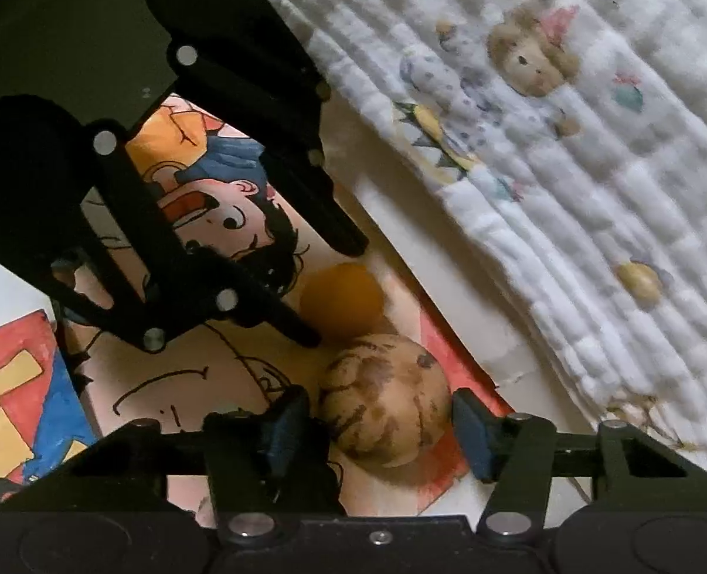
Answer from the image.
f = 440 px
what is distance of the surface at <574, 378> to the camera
around 13.3 cm
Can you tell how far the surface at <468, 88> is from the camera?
around 13.0 cm
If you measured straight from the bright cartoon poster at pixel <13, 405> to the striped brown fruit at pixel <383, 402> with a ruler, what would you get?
around 13.0 cm
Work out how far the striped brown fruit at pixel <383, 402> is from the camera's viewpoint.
around 14.1 cm
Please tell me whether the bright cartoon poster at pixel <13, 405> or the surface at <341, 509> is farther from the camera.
the surface at <341, 509>
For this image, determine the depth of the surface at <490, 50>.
around 12.1 cm
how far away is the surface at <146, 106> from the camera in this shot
around 11.0 cm
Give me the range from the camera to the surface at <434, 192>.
around 14.7 cm
